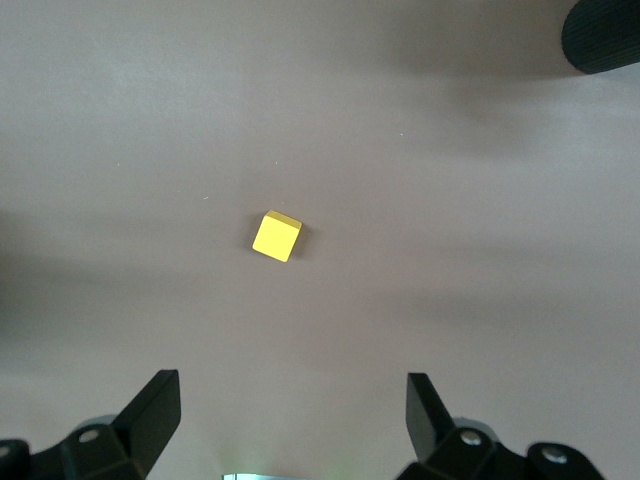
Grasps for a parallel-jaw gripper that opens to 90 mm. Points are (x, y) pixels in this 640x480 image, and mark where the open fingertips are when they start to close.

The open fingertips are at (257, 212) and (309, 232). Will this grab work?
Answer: Yes

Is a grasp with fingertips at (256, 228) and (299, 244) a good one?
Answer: Yes

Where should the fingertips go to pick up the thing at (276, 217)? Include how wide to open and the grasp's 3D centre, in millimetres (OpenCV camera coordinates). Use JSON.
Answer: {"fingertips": [[255, 223], [302, 243]], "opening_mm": 70, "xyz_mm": [-61, -11, 540]}

